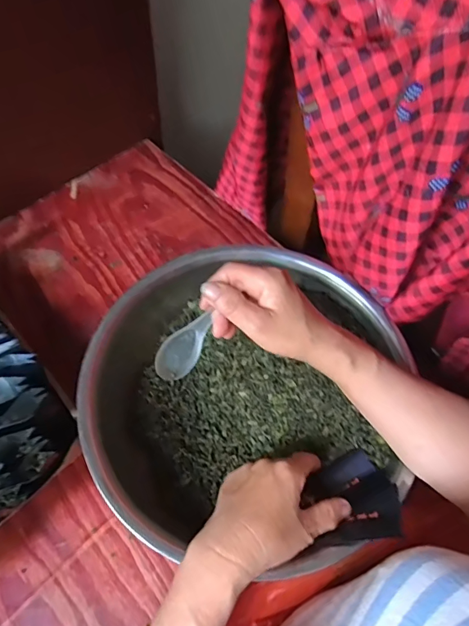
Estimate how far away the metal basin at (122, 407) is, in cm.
47.7
